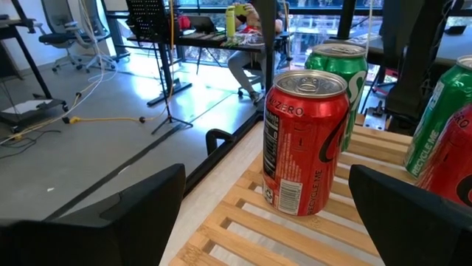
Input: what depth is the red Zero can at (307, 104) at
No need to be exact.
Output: 17 centimeters
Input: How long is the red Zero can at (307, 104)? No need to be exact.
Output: 13 centimeters
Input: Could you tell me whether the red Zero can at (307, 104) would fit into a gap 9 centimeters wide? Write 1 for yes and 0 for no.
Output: 1
